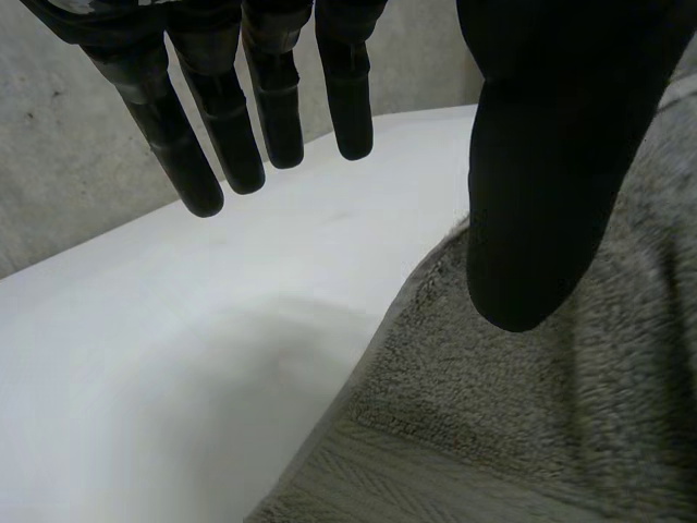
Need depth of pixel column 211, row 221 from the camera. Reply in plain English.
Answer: From the viewpoint of this photo, pixel column 211, row 221 is 46.0 centimeters away.
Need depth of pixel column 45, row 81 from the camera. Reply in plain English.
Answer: From the viewpoint of this photo, pixel column 45, row 81 is 48.7 centimeters away.
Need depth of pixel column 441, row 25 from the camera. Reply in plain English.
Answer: From the viewpoint of this photo, pixel column 441, row 25 is 100.5 centimeters away.
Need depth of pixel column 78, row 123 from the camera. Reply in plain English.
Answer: From the viewpoint of this photo, pixel column 78, row 123 is 51.6 centimeters away.
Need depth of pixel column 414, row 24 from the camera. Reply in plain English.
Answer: From the viewpoint of this photo, pixel column 414, row 24 is 93.4 centimeters away.
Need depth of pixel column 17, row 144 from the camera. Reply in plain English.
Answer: From the viewpoint of this photo, pixel column 17, row 144 is 47.6 centimeters away.
